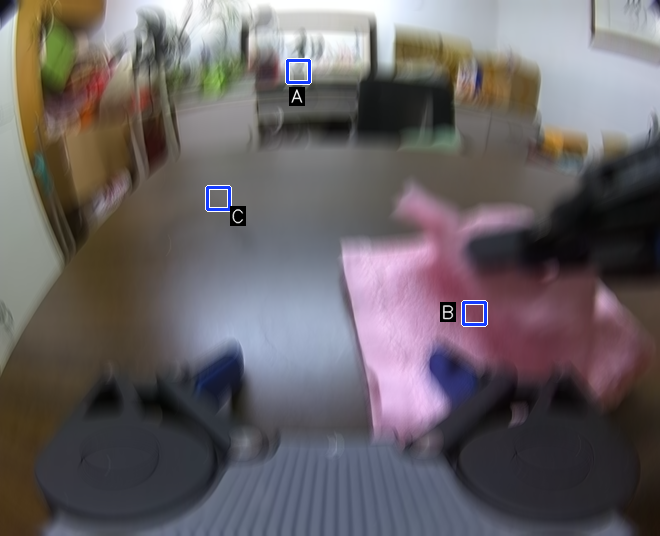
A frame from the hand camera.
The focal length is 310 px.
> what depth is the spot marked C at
13.3 in.
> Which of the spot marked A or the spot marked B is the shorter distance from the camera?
The spot marked B.
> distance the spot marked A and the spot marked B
80.5 in.
